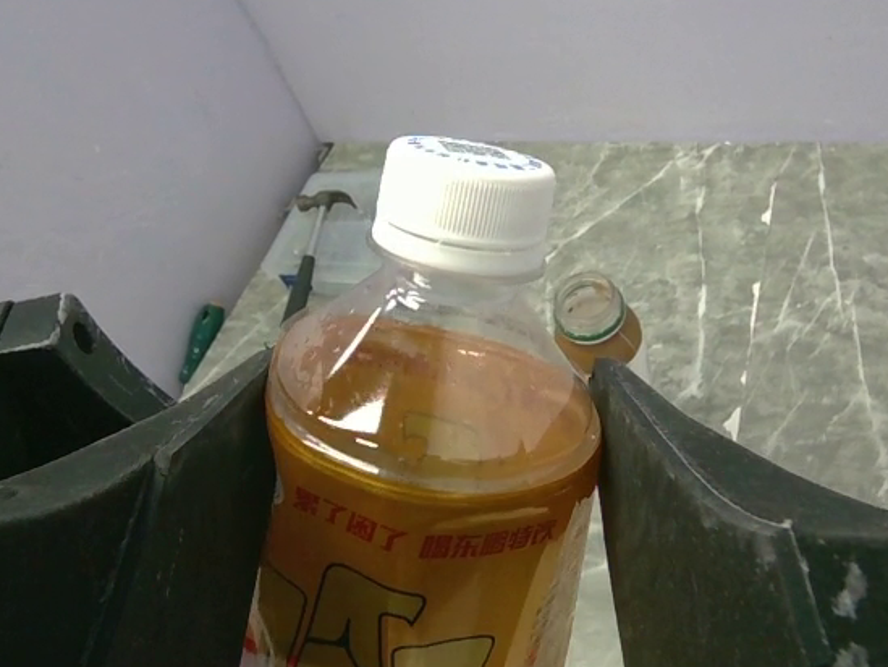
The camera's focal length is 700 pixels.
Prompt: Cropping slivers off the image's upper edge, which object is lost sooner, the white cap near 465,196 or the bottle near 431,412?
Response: the white cap

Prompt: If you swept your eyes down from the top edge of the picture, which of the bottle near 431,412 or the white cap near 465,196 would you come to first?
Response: the white cap

